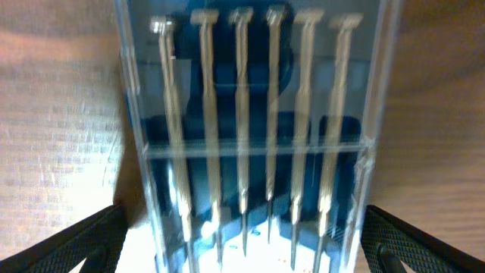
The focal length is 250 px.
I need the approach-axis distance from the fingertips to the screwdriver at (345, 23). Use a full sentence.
Along the gripper's pointing direction, the screwdriver at (345, 23) lies ahead of the fingertips by 12 millimetres.
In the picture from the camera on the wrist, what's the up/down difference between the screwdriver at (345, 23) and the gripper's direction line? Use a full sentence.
Relative to where the jaws point in the wrist view, the screwdriver at (345, 23) is 71 millimetres up.
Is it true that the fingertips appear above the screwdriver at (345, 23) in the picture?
No.
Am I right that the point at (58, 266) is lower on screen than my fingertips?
Yes.
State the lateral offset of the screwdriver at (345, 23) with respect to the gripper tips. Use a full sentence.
Seen from the wrist camera, the screwdriver at (345, 23) is offset from the fingertips by 33 millimetres right.
